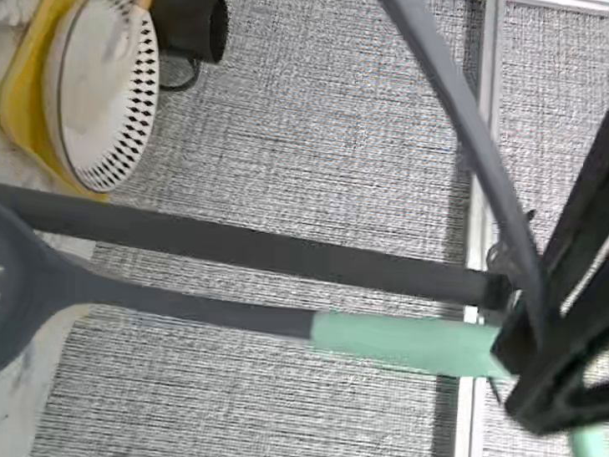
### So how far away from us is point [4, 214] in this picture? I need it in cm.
It's roughly 28 centimetres from the lens.

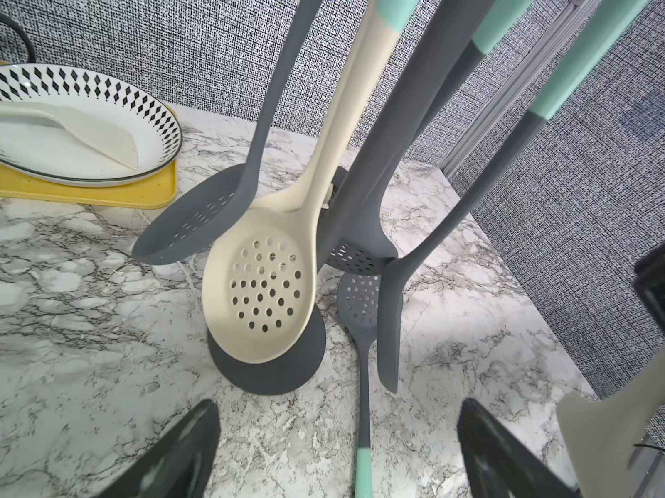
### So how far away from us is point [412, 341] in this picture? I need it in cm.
It's roughly 41 centimetres from the lens.

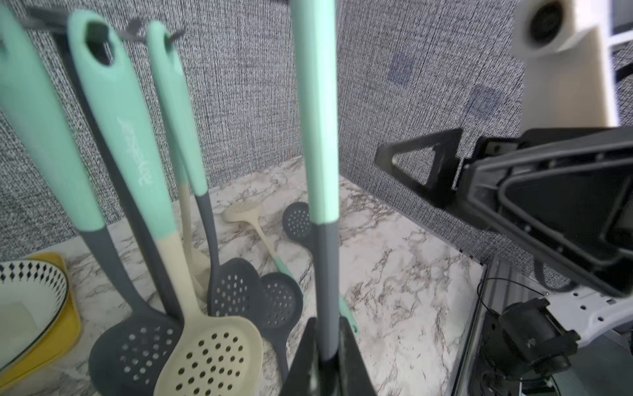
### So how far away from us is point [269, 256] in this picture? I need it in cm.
It's roughly 51 centimetres from the lens.

